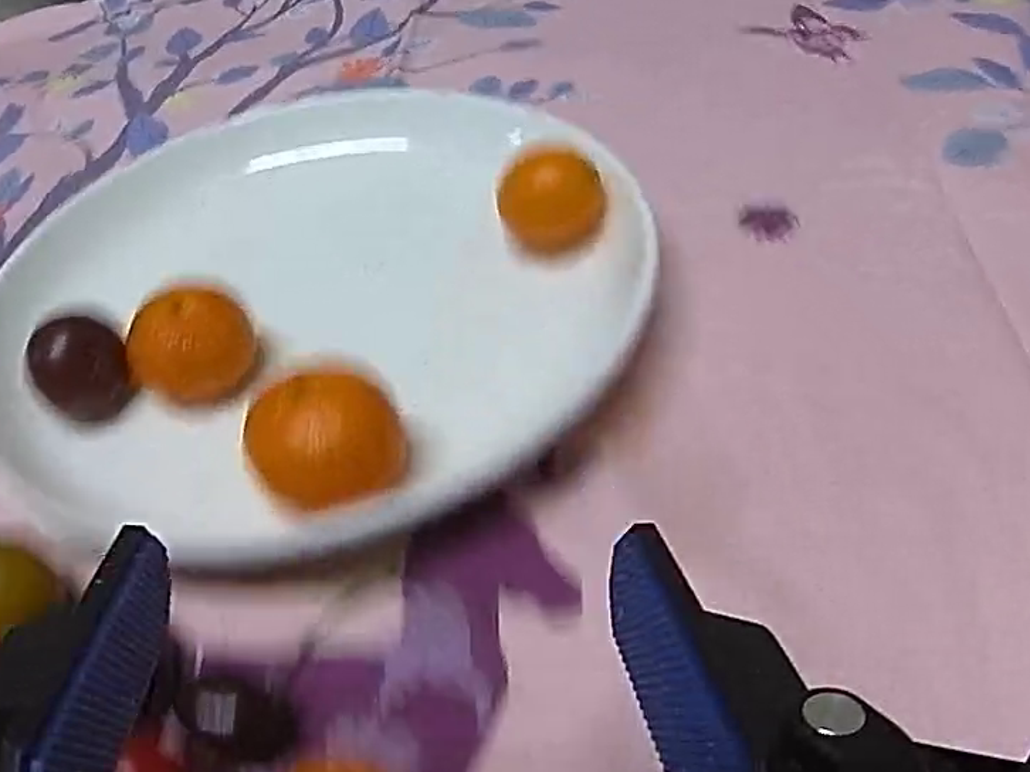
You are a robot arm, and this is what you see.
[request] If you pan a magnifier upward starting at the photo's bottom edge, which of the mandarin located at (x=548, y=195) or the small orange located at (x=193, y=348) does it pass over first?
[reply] The small orange.
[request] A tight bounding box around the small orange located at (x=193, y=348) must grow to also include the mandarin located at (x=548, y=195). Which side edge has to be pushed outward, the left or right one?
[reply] Right.
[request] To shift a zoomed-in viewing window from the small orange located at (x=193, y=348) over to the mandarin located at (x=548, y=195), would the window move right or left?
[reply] Right.
